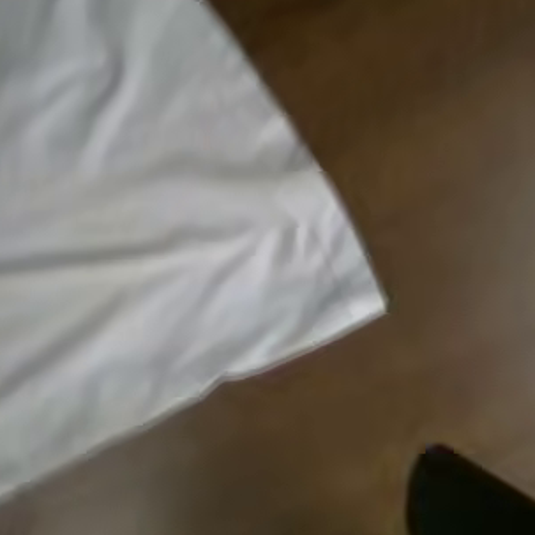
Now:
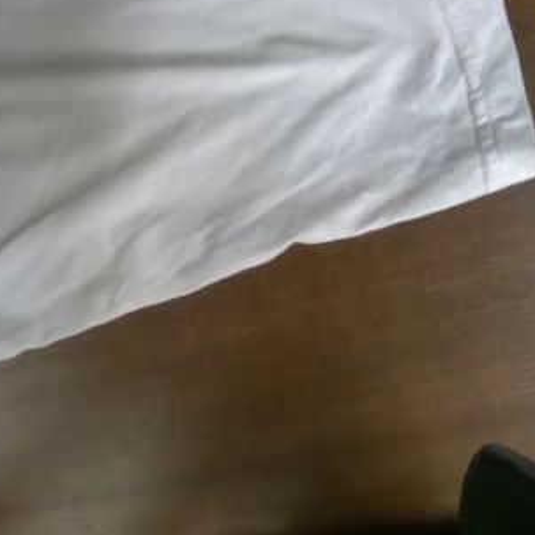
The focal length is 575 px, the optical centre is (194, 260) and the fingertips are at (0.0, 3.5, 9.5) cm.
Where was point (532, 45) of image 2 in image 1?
[362, 221]
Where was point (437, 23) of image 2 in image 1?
[292, 213]
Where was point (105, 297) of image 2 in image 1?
[79, 437]
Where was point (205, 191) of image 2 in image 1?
[146, 347]
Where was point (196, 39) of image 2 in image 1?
[120, 236]
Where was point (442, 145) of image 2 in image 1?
[314, 295]
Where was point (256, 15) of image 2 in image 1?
[162, 215]
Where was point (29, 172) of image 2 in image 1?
[2, 348]
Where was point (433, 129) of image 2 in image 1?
[305, 285]
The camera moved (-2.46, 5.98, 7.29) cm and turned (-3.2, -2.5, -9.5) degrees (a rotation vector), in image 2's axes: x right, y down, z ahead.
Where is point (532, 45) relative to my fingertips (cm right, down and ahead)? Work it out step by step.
In image 1: (362, 221)
Lens distortion: small
Corrected for the turn = (362, 221) rotated by (3.2, 2.5, 9.5) degrees = (397, 219)
Disparity in y = 219 - 45 = 174 px
Pixels from centre = 219 - 260 = -41 px
Depth = (focal length × move down - pixels from centre × move ahead) / disparity = (575 × 5.98 - (-41) × 7.29) / 174 = (3438.5 - (-298.89)) / 174 = 3737.39 / 174 = 21.5 cm
Right of the camera ≈ 12.8 cm
Down from the camera ≈ -8.2 cm
Offset = (right, down, depth) - fingertips = (12.8, -8.2, 21.5) - (0.0, 3.5, 9.5) = (12.8, -11.7, 12.0) cm
If I closed now, would that point be between the fingertips? no
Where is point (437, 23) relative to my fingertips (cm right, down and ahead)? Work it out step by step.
In image 1: (292, 213)
Lens distortion: small
Corrected for the turn = (292, 213) rotated by (3.2, 2.5, 9.5) degrees = (328, 199)
Disparity in y = 199 - 23 = 176 px
Pixels from centre = 199 - 260 = -61 px
Depth = (focal length × move down - pixels from centre × move ahead) / disparity = (575 × 5.98 - (-61) × 7.29) / 176 = (3438.5 - (-444.69)) / 176 = 3883.19 / 176 = 22.1 cm
Right of the camera ≈ 9.4 cm
Down from the camera ≈ -9.2 cm
Offset = (right, down, depth) - fingertips = (9.4, -9.2, 22.1) - (0.0, 3.5, 9.5) = (9.4, -12.7, 12.6) cm
If I closed now, would that point be between the fingertips? no
